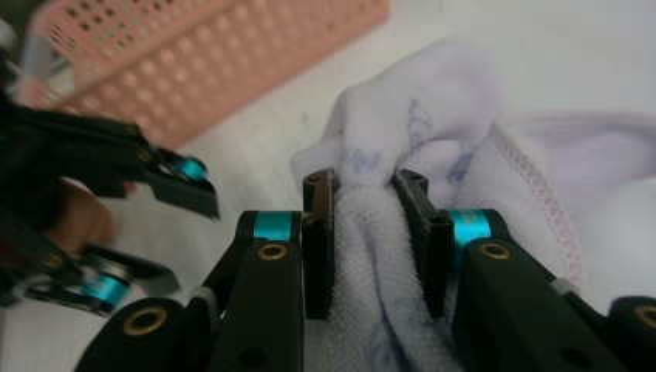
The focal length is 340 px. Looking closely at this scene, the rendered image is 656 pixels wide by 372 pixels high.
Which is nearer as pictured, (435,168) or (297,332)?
(297,332)

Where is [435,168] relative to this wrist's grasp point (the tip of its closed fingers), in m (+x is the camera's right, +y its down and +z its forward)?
(0.029, -0.013, 0.006)

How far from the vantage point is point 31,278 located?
0.140 meters

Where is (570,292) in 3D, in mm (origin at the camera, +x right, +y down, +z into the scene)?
(45, 20, 62)

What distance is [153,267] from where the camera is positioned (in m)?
0.147

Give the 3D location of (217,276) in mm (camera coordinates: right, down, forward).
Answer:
(-23, 19, 69)

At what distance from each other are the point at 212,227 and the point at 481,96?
0.589 ft

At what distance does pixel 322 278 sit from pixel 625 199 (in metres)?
0.167

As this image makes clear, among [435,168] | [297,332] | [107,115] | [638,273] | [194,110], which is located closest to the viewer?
[297,332]

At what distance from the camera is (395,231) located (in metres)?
0.090

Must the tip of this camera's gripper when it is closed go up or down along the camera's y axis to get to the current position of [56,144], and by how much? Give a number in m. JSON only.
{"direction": "up", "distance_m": 0.027}

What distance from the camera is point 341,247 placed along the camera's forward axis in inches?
3.60

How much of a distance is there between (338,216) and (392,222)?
15 mm

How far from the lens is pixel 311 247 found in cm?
8.0

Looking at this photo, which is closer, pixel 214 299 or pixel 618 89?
pixel 214 299

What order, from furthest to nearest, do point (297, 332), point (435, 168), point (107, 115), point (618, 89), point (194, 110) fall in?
point (194, 110) → point (107, 115) → point (618, 89) → point (435, 168) → point (297, 332)

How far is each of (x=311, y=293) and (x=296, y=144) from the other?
0.569 feet

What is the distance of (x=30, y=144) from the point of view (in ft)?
0.525

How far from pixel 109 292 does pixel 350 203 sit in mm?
113

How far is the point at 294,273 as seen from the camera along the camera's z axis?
63mm

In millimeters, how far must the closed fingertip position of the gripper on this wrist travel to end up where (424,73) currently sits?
58

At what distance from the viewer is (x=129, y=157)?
178mm

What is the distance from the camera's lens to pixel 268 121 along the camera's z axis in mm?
270

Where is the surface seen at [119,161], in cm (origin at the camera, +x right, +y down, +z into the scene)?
(-10.9, -1.2, 17.6)

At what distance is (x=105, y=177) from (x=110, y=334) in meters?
0.164

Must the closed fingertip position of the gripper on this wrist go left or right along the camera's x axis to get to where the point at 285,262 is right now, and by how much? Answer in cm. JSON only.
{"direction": "left", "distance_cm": 1.7}
